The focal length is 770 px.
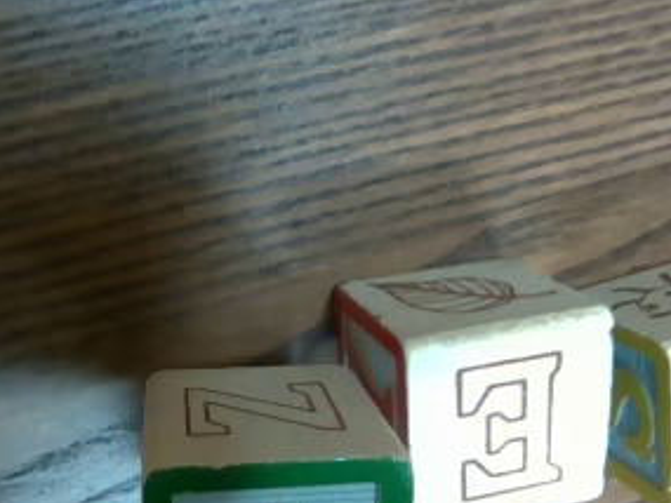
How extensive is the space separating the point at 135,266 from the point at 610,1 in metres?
0.086

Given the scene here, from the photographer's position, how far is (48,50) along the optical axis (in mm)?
104

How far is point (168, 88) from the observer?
11.0 cm

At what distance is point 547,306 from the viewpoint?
0.107 metres

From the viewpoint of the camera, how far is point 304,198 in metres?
0.121

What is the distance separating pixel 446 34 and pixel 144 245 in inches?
2.22

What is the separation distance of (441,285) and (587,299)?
2.2cm

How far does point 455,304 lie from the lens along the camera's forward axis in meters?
0.112

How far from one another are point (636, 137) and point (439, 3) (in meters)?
0.043

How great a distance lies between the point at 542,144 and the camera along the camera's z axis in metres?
0.131

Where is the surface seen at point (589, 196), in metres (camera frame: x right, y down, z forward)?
(0.043, -0.009, 0.136)

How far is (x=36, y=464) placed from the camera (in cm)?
11.7

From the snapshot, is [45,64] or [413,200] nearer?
[45,64]

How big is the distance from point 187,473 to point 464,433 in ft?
0.134

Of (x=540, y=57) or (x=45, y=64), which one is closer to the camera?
(x=45, y=64)

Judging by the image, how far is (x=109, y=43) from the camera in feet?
0.350

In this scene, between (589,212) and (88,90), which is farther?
(589,212)

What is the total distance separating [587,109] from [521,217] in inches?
0.80

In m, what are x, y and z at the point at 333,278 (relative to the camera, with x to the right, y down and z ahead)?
(-0.001, 0.005, 0.125)

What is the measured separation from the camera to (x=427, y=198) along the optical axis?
127 millimetres

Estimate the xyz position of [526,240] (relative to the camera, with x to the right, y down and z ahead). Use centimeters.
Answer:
(3.2, -0.2, 13.5)
